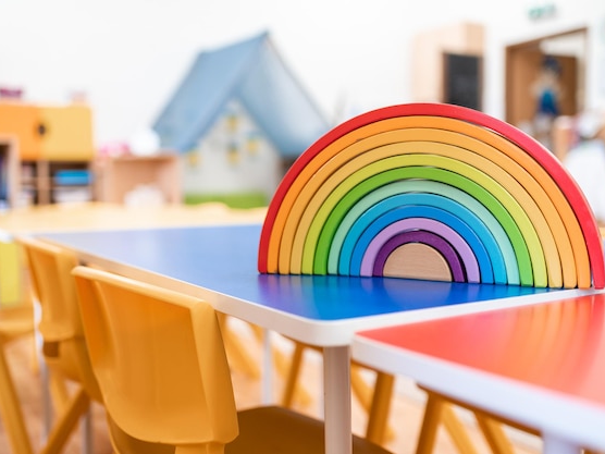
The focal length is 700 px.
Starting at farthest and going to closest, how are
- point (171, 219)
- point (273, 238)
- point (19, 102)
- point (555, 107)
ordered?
point (555, 107) → point (19, 102) → point (171, 219) → point (273, 238)

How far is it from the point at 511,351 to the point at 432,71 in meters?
8.09

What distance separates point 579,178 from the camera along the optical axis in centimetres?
356

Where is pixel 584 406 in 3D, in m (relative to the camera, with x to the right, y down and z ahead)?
(0.17, 0.11, 0.42)

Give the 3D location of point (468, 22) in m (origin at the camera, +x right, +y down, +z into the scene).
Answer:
(1.90, -2.34, 7.98)

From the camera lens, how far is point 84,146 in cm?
623

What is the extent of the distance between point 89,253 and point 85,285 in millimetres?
345

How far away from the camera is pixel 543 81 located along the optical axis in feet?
26.3

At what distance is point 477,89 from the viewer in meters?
8.13

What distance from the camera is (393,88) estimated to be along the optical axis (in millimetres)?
8968

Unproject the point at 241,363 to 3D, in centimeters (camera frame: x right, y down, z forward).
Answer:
(-27, 61, 310)

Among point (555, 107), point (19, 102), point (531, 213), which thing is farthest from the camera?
point (555, 107)

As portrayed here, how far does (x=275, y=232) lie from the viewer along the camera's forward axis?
1.02 m

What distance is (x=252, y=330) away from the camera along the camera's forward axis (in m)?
3.26

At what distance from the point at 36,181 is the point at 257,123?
2220 millimetres

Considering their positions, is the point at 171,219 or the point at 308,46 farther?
the point at 308,46

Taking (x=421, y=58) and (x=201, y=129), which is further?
(x=421, y=58)

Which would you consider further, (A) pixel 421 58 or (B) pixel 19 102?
(A) pixel 421 58

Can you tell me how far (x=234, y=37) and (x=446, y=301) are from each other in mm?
7859

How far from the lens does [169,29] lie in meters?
7.83

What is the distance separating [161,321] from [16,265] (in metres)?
4.33

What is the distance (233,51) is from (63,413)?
17.9 ft

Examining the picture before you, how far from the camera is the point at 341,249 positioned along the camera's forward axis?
993mm
